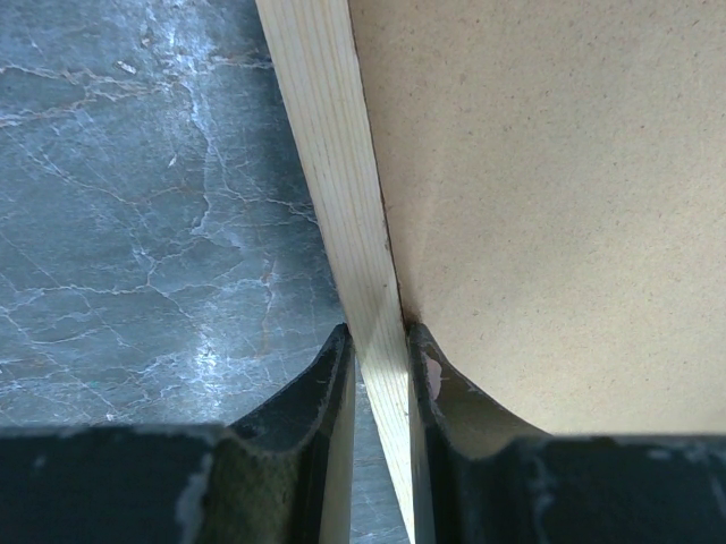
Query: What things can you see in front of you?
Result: I can see a pale wooden strip, a flat tan panel, a blue-grey veined surface and my dark gripper fingers.
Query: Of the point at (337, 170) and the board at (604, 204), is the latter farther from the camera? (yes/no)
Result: yes
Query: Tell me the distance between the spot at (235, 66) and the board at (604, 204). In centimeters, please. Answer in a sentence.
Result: The estimated distance from the board at (604, 204) to the spot at (235, 66) is 10.2 cm.
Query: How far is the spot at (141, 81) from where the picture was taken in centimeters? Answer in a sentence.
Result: The distance from the camera to the spot at (141, 81) is 10.4 cm.
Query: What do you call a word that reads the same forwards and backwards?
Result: A word that reads the same in both directions is called a palindrome.
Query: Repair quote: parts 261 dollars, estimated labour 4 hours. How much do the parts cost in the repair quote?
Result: 261 dollars
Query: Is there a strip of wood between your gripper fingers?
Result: Yes, a pale strip of wood is between my gripper fingers.
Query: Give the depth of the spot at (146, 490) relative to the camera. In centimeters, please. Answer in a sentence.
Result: The spot at (146, 490) appears at a camera distance of 3.2 cm.
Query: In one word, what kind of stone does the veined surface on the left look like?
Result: Marble
